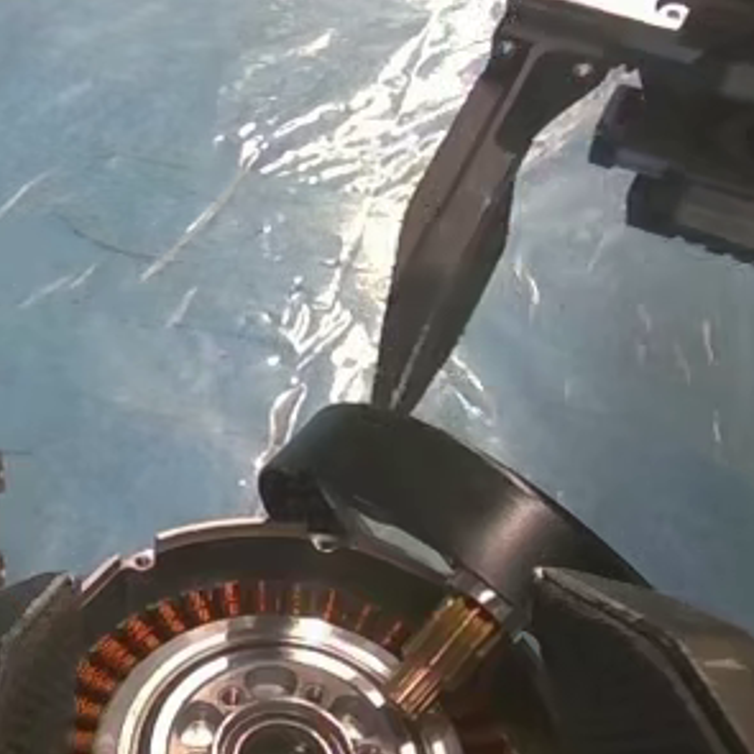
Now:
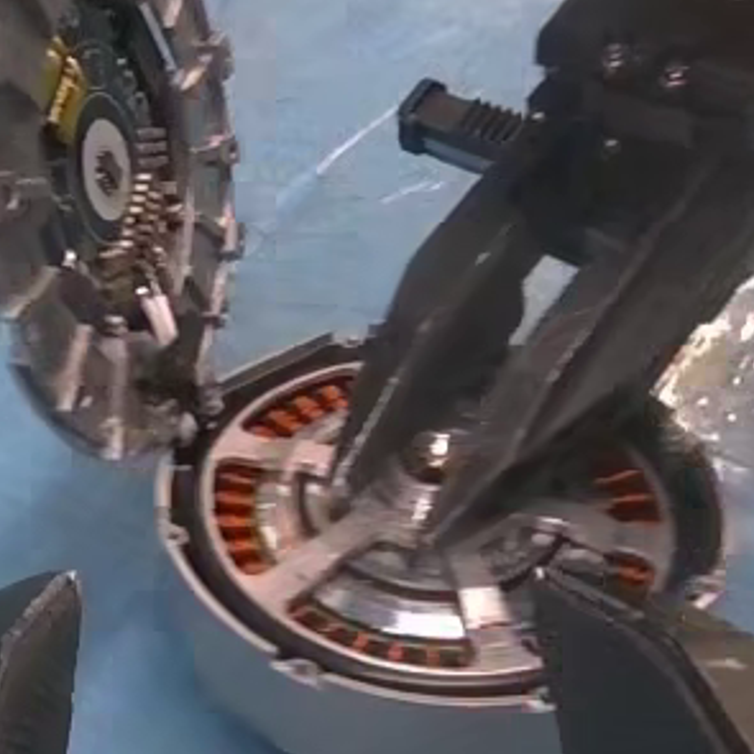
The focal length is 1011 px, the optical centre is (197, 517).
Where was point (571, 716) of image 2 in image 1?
on the gripper
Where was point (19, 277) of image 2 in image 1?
moved
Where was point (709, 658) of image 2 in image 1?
on the gripper
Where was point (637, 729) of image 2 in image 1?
on the gripper
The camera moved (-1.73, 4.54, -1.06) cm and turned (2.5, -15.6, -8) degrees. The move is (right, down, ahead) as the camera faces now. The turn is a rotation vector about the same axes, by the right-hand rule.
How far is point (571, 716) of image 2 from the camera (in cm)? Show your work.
Match in image 1: it moves with the camera, so can't triangulate
Depth ≈ 9.5 cm
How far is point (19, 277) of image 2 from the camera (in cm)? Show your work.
Match in image 1: it moved, so can't triangulate
Depth ≈ 13.6 cm
